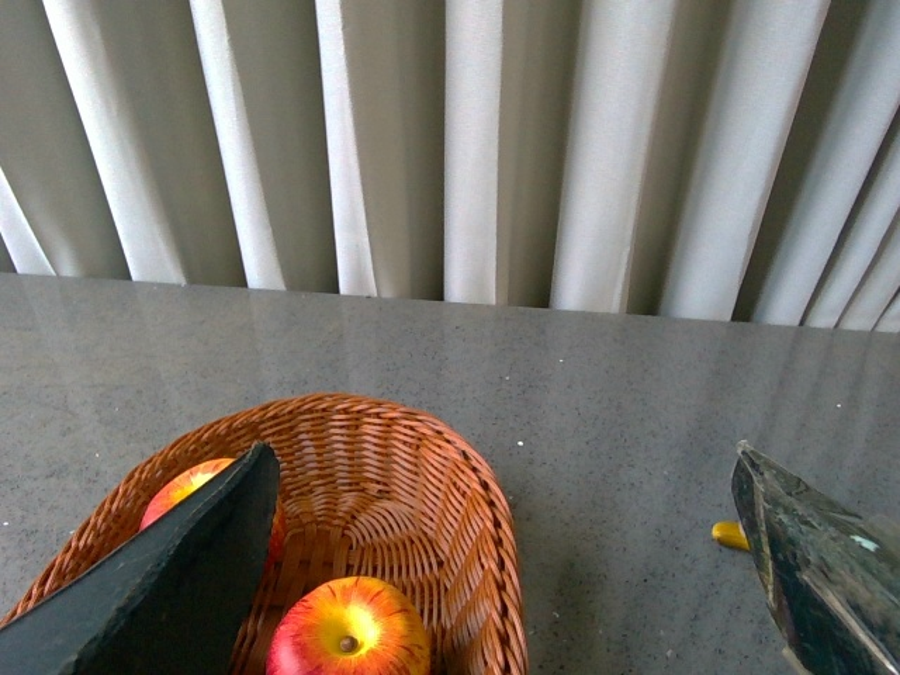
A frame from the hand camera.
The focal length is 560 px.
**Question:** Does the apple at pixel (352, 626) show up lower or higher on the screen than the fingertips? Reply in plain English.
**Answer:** In the picture, the apple at pixel (352, 626) appears lower than the fingertips.

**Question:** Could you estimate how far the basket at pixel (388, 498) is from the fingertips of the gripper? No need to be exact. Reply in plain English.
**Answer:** roughly 31 centimeters

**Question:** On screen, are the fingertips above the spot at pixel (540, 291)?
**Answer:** No.

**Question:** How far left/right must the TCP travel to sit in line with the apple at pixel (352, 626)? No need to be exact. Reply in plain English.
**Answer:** Estimate: 5 centimeters left.

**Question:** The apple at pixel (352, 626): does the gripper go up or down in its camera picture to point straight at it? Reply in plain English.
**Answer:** Down, in its own frame.

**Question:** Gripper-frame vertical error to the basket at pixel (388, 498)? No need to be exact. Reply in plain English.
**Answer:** It's 22 centimeters down in the gripper's frame.

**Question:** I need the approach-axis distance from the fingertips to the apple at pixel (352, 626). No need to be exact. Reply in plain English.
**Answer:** 8 centimeters.

